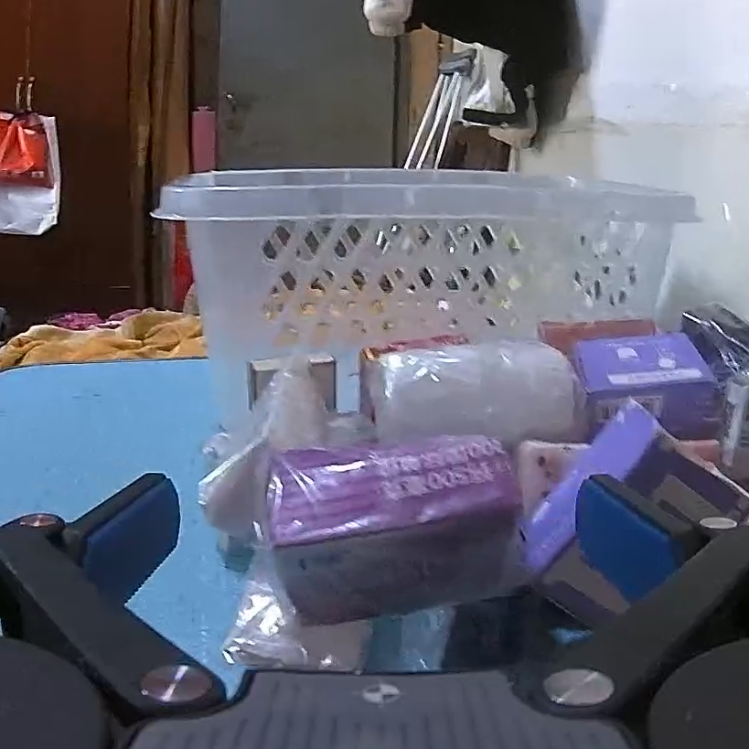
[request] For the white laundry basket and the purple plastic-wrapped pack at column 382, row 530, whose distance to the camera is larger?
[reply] the white laundry basket
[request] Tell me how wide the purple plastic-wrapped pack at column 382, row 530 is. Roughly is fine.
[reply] 2 inches
